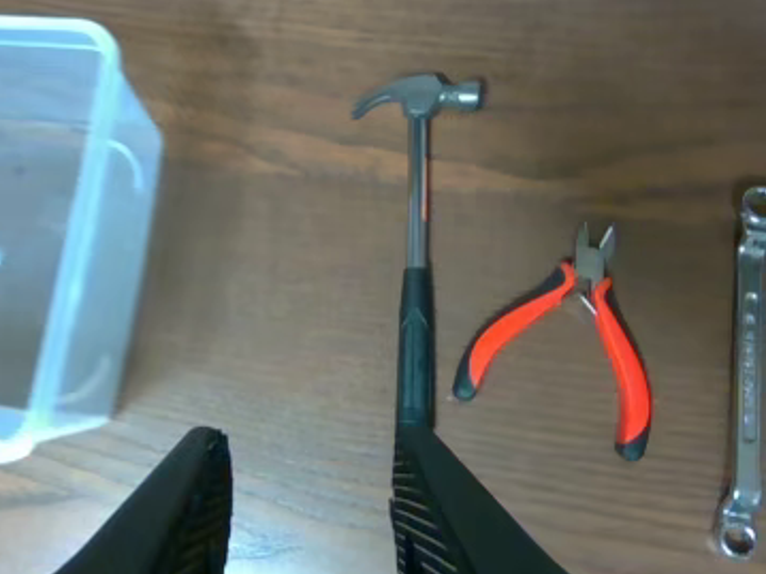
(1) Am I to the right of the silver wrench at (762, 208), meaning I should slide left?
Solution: no
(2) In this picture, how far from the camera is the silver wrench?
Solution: 0.328 m
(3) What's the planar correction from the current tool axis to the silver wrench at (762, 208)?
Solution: 0.220 m right, 0.057 m down
